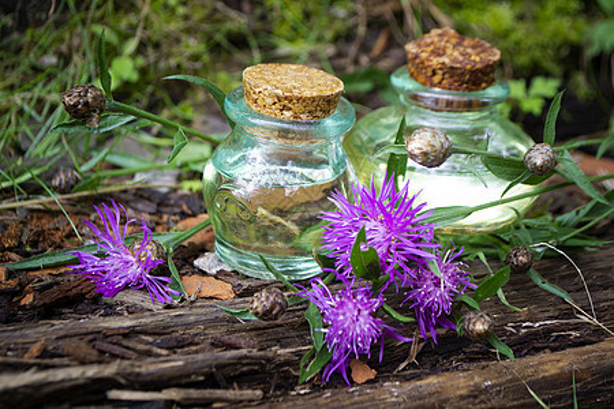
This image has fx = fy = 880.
depth of the large glass jar located at [457, 168]
Report lengths in millimetres. Tell me briefly. -> Looking through the camera, the large glass jar located at [457, 168] is about 382 mm away.
For my lab report, what is the width of the seed pod located at [429, 147]? Report lengths in millimetres. Tell me briefly. -> The seed pod located at [429, 147] is roughly 14 mm across.
the glass jar with cork lid located at [277, 168] how wide
Report lengths in millimetres. Tell me briefly. -> The breadth of the glass jar with cork lid located at [277, 168] is about 55 mm.
Work out how long the glass jar neck located at [288, 126] is. Report lengths in millimetres. Tell me briefly. -> The physical length of the glass jar neck located at [288, 126] comes to roughly 49 mm.
